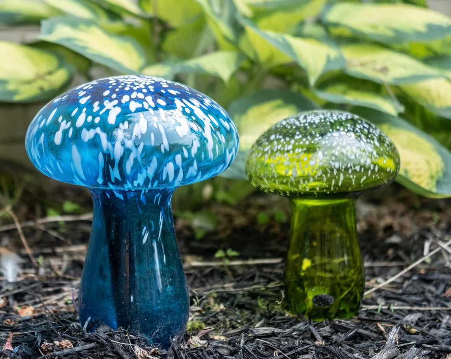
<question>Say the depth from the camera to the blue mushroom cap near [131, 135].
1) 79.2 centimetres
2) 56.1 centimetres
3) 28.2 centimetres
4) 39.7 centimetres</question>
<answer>2</answer>
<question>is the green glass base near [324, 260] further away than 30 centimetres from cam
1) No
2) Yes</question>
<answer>2</answer>
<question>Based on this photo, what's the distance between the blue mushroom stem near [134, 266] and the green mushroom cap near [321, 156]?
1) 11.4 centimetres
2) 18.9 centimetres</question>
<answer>2</answer>
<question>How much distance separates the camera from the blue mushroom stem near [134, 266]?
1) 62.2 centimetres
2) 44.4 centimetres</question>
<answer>1</answer>
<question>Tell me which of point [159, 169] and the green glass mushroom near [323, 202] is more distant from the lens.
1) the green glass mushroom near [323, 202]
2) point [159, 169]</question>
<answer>1</answer>
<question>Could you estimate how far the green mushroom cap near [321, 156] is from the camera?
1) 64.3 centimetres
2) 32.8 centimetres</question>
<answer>1</answer>
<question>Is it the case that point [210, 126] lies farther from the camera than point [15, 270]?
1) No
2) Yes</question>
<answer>1</answer>
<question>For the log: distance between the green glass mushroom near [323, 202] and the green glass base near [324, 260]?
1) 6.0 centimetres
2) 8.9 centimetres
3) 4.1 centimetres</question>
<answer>1</answer>
